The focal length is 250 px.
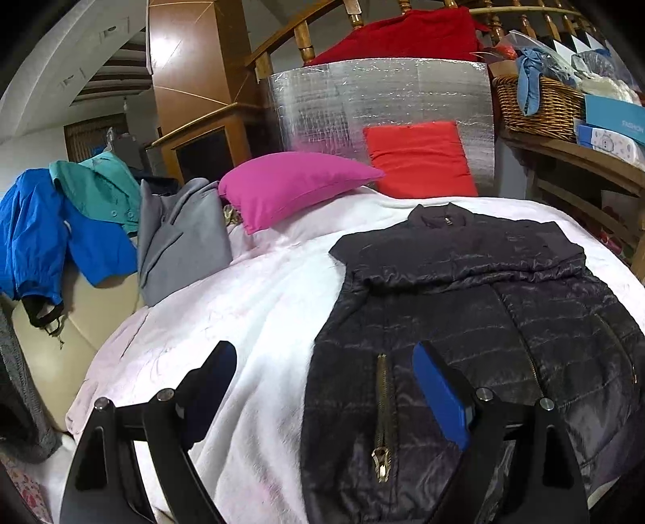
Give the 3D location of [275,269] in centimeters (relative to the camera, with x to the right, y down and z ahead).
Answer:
(-9.6, -1.5, 50.6)

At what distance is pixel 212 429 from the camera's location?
22.1 centimetres

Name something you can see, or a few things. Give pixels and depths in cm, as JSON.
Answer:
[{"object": "pink pillow", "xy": [294, 190], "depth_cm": 54.7}, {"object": "dark quilted jacket", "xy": [464, 306], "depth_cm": 28.3}, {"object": "red pillow", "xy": [419, 159], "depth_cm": 80.7}, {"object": "white blanket", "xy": [262, 306], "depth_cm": 39.5}]

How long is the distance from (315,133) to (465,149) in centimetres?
68.1

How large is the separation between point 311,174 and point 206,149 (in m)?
0.601

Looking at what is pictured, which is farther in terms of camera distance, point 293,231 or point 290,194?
point 293,231

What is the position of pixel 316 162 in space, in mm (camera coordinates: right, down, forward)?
(-14, -295, 592)

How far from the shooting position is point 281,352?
1.011 ft

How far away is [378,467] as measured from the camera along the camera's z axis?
149 millimetres

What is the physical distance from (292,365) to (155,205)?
2.147ft

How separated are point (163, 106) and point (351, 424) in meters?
1.259

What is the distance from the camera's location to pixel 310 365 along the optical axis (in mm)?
255

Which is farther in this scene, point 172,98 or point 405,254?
point 172,98

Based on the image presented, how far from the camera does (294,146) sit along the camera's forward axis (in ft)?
3.281

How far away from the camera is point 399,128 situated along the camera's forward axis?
0.856 meters

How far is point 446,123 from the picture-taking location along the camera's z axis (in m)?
0.809

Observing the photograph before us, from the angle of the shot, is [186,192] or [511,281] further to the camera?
[186,192]

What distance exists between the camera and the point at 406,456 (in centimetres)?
15.2
